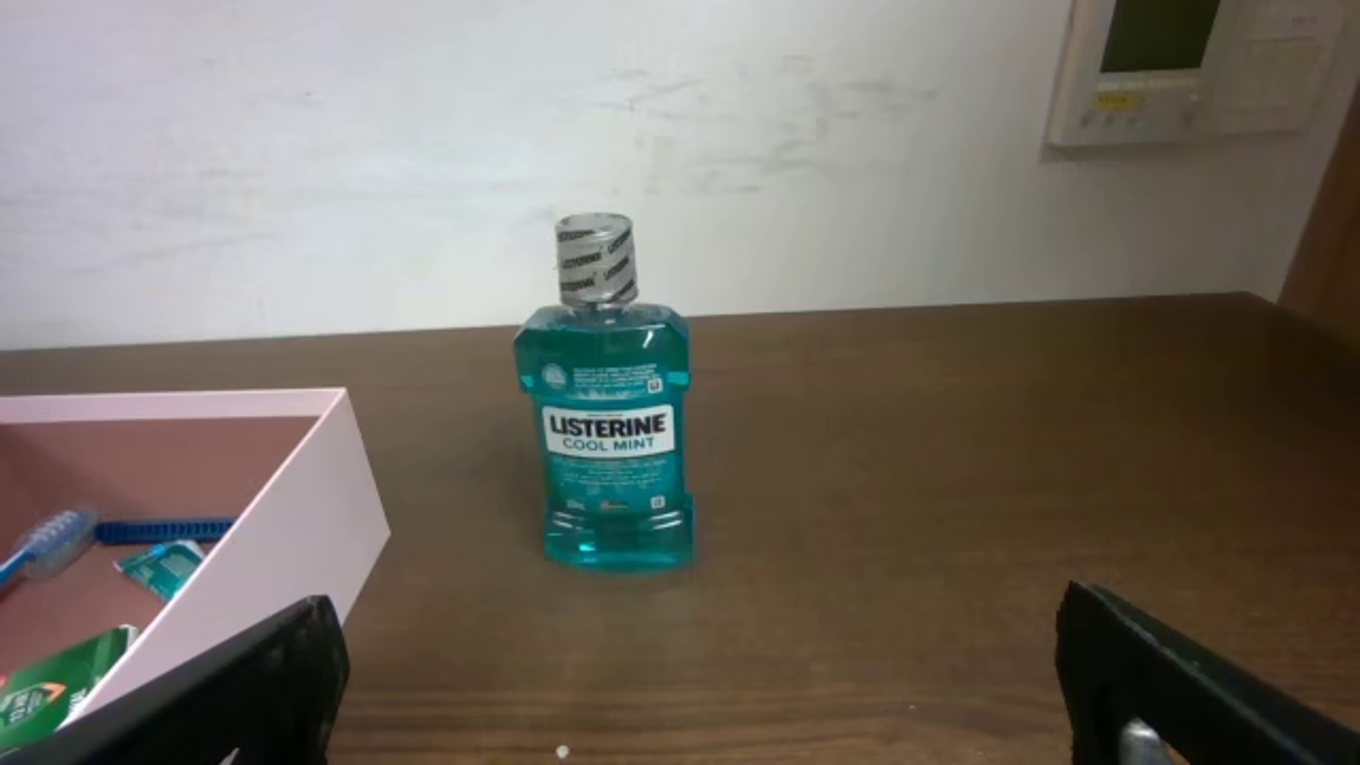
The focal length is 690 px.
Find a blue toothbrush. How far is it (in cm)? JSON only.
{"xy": [52, 540], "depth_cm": 34.6}
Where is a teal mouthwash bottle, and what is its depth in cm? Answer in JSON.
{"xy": [613, 415], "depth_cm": 31.3}
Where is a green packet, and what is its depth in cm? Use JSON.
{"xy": [62, 670], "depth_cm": 26.0}
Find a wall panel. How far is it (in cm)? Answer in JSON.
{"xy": [1191, 62], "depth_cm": 53.3}
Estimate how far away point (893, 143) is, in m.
0.571
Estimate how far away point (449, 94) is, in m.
0.539
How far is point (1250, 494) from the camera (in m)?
0.390
